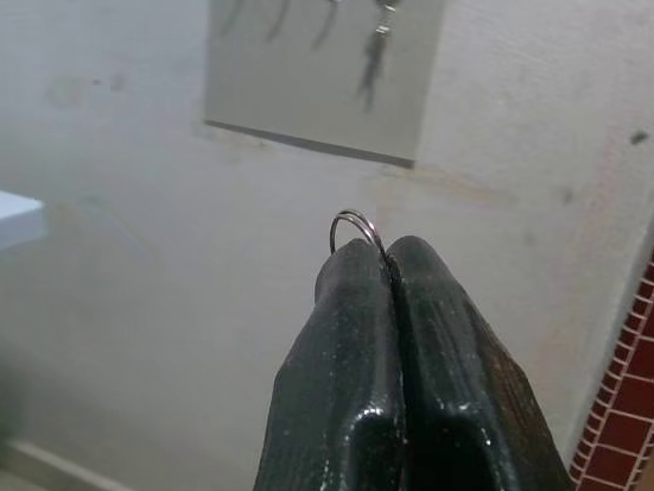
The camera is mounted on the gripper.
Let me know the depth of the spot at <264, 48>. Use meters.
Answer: 0.605
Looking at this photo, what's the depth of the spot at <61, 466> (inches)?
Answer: 40.8
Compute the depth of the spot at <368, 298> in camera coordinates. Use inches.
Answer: 2.8
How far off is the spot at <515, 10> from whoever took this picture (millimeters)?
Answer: 496
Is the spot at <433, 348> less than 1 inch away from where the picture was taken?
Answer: No
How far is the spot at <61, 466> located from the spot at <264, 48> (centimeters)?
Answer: 96.1
